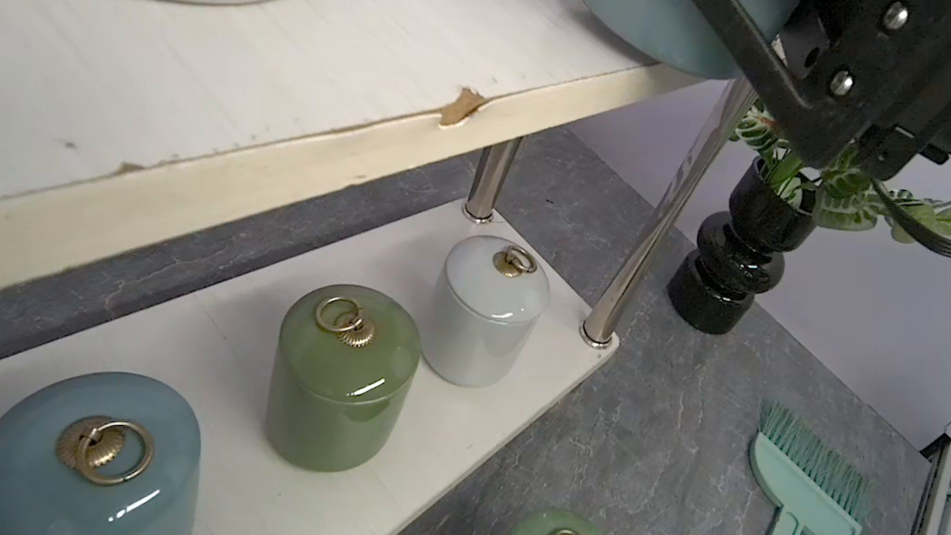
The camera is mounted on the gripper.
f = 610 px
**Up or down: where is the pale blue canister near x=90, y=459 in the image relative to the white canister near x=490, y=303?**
down

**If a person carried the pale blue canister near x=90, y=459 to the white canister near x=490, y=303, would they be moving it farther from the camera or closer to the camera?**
farther

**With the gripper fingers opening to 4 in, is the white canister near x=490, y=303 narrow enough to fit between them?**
yes

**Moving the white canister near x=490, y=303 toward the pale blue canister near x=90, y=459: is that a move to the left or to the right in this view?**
left

